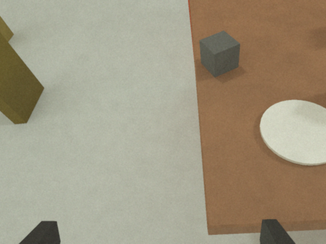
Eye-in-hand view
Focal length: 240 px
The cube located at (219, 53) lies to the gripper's right.
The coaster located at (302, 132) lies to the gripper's right.
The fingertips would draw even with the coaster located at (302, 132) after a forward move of 143 mm.
